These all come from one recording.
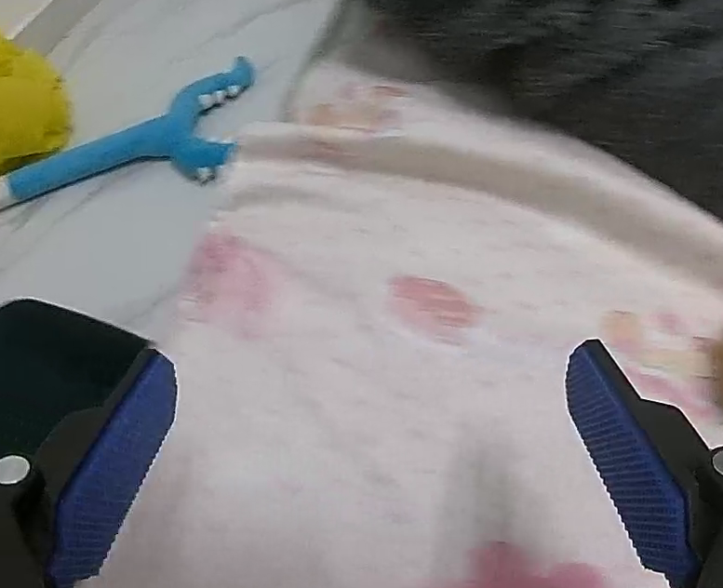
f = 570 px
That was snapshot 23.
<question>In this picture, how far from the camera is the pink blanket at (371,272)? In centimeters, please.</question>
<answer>19.6 centimeters.</answer>
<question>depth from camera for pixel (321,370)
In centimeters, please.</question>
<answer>18.0 centimeters.</answer>
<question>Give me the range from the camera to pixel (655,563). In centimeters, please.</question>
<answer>7.3 centimeters.</answer>
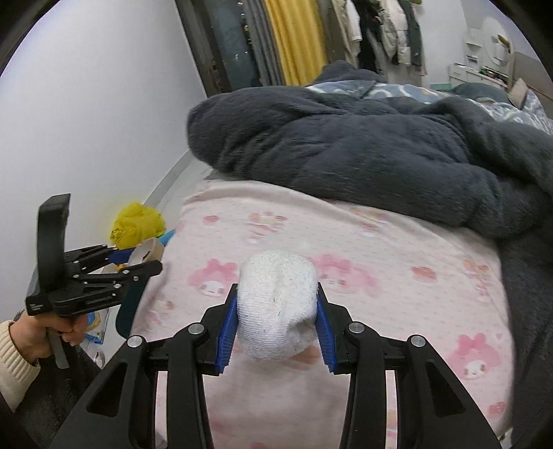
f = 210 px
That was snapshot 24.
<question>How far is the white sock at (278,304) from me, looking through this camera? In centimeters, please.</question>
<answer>9.9 centimeters.</answer>
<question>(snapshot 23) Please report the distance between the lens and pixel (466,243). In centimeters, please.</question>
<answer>19.8 centimeters.</answer>
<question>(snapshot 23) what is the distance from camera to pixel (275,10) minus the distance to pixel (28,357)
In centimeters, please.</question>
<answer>70.0 centimeters.</answer>
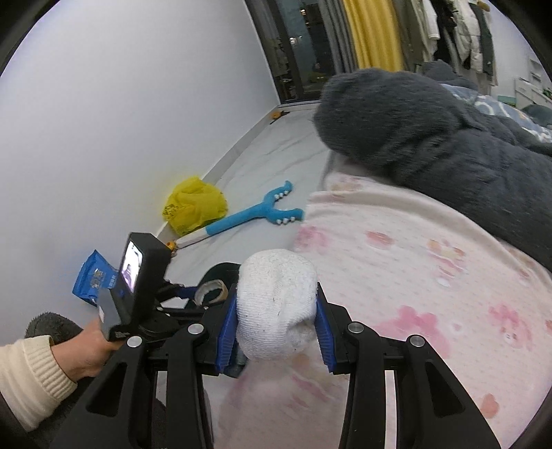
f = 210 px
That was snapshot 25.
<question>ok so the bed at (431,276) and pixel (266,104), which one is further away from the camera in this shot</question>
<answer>Pixel (266,104).</answer>
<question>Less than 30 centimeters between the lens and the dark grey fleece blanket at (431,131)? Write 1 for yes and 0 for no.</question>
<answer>1</answer>
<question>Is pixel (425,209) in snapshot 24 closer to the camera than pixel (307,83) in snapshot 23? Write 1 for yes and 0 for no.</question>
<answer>1</answer>
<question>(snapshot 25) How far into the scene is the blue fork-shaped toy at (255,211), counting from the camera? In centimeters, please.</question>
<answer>95.2 centimeters.</answer>
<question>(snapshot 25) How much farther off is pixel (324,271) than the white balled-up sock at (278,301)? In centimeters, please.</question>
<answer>10.8 centimeters.</answer>
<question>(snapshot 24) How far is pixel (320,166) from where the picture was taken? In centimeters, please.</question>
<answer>26.7 centimeters.</answer>
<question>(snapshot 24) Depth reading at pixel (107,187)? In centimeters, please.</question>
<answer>91.7 centimeters.</answer>
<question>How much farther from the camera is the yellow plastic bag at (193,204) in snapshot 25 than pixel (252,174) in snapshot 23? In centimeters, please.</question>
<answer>71.8 centimeters.</answer>
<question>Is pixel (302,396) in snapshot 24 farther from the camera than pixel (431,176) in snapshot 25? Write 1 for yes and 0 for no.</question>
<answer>0</answer>
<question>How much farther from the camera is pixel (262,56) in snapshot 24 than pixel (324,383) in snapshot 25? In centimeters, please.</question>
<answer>122.5 centimeters.</answer>
